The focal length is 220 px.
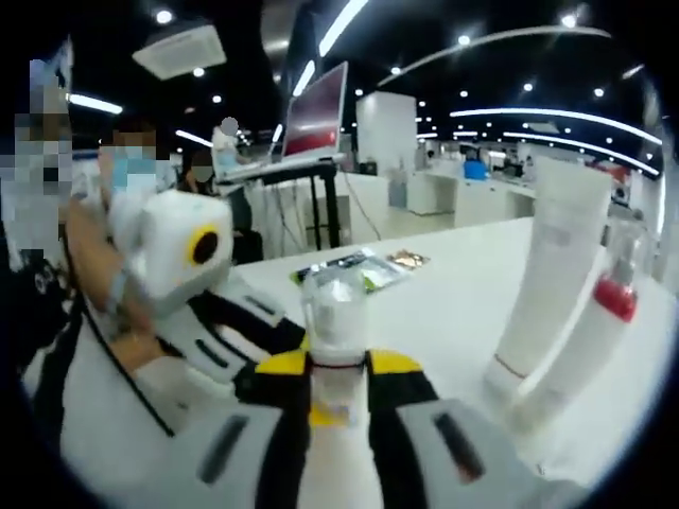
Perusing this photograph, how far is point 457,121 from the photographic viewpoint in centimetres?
423.5

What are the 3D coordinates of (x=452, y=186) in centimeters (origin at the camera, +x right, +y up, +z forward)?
(181.6, 108.2, 313.8)

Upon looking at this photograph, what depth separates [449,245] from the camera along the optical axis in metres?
0.442

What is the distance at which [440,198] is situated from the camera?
127.78 inches

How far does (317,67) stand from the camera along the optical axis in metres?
2.767

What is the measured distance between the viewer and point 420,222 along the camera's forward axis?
10.267 ft

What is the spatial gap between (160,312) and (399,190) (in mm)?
3969

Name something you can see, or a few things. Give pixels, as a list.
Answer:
- pump bottle (336,318)

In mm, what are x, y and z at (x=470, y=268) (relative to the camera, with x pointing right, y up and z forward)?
(230, -28, 343)

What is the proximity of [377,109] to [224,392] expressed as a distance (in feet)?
14.186

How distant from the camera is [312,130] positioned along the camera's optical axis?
1.689ft

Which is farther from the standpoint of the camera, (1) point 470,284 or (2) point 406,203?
(2) point 406,203

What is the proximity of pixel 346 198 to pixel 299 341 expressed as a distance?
6.033ft

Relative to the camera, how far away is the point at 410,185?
10.936 feet

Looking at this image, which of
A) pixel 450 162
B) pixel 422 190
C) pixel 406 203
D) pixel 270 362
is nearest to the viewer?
pixel 270 362

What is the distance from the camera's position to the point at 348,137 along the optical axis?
4.536 m

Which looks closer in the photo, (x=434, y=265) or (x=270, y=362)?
(x=270, y=362)

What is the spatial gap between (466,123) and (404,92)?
1.838 m
